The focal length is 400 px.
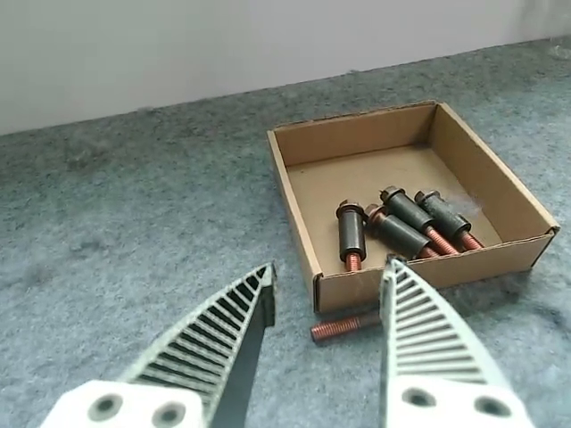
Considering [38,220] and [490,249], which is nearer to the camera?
[490,249]

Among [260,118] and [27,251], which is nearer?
[27,251]

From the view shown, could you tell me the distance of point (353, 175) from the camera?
345mm

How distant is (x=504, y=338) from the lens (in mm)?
233

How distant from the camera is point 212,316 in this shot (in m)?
0.10

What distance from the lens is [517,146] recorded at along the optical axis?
36.4cm

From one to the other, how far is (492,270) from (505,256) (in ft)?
0.04

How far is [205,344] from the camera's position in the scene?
0.09 meters

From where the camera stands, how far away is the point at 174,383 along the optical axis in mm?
83

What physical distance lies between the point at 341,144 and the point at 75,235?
231 millimetres

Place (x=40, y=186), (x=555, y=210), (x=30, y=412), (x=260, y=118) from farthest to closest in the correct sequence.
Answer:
(x=260, y=118)
(x=40, y=186)
(x=555, y=210)
(x=30, y=412)

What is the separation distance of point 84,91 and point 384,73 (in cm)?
33.8

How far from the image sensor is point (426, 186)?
0.33 meters

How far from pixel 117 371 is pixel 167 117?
0.28m

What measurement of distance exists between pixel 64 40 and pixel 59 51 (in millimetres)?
12

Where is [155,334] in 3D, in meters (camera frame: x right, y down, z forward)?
(-0.081, 0.075, 0.249)

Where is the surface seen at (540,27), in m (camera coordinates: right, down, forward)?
(0.328, -0.241, 0.520)

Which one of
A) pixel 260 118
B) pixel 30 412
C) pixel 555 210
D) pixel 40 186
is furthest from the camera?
pixel 260 118

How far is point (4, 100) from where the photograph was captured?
0.41 meters

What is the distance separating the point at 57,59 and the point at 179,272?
273 millimetres

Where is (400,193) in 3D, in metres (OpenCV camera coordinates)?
(0.085, -0.015, 0.303)

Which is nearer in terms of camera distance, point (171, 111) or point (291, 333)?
point (291, 333)

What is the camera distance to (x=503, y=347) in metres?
0.23
